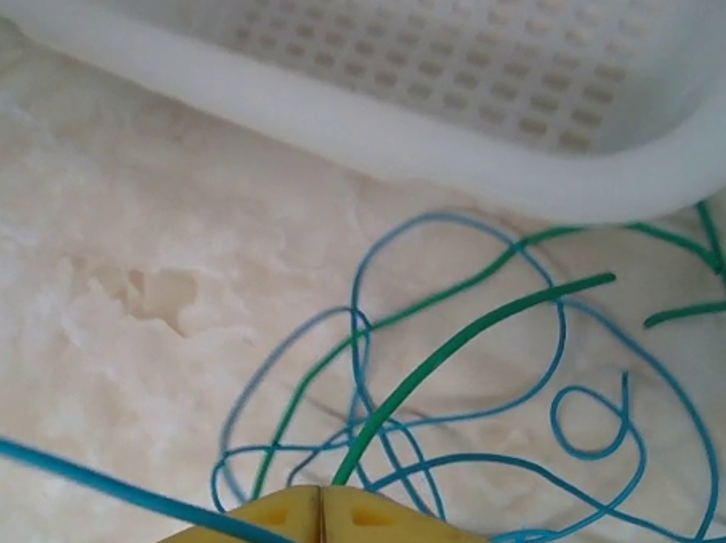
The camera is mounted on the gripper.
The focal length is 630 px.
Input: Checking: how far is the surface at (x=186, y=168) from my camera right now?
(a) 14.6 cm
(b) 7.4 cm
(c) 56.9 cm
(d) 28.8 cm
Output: d
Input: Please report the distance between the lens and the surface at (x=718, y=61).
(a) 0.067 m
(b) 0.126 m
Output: b
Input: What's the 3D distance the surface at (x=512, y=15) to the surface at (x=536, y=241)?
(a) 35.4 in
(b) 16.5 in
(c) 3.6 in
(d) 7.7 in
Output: c
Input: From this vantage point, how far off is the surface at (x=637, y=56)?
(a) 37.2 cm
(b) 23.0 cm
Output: b
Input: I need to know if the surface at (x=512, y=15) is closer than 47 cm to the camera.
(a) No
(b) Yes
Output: b
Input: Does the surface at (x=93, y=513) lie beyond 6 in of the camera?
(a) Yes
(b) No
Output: a
